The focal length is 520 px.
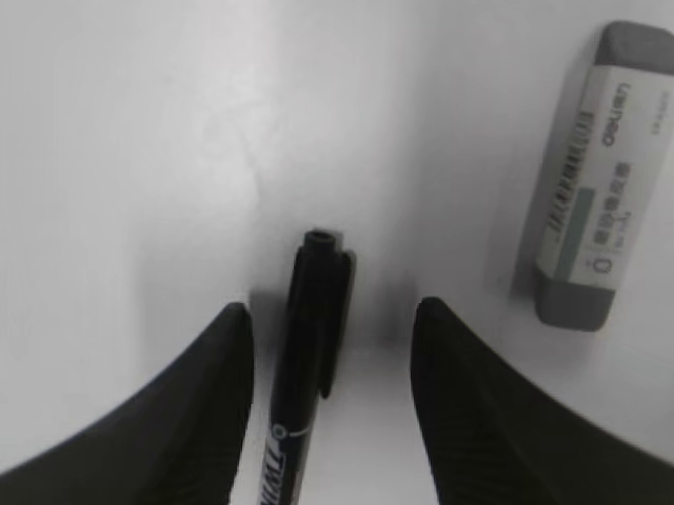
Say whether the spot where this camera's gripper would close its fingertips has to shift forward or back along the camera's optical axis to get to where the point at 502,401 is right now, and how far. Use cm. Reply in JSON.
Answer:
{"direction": "back", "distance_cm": 4.3}

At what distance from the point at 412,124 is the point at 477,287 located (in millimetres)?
41

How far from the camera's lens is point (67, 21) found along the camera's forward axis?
0.109 metres

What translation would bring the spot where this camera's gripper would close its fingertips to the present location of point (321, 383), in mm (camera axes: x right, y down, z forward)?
(-3, 12, 7)

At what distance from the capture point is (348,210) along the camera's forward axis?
118mm

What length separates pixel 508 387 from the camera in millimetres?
82

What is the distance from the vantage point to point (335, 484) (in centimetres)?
14.0

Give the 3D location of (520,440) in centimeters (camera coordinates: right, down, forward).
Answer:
(2.4, 2.7, 6.8)

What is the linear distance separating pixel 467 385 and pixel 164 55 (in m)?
0.089

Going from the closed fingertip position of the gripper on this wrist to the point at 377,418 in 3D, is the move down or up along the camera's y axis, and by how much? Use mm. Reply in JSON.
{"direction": "down", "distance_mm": 22}

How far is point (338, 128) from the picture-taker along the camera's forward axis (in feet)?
0.371

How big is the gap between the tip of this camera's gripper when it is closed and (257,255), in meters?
0.027

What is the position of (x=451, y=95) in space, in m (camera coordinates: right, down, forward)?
(0.024, -0.029, 0.110)

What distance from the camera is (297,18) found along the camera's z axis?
0.107 metres

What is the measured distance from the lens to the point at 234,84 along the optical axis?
4.38 inches

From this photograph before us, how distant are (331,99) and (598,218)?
61mm

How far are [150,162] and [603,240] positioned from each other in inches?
3.91

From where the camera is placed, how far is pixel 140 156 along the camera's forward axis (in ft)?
0.381

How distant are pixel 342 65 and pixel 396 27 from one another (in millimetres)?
13

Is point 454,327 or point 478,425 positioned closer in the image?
point 478,425

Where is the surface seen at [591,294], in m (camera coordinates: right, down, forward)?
(0.054, 0.013, 0.112)

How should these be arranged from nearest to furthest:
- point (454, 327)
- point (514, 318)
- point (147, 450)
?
point (147, 450) < point (454, 327) < point (514, 318)

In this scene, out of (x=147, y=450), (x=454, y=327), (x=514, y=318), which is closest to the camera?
(x=147, y=450)

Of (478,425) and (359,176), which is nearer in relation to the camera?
(478,425)

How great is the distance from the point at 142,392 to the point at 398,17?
0.280 feet

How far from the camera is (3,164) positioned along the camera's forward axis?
11.8 centimetres

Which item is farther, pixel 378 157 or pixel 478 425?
pixel 378 157
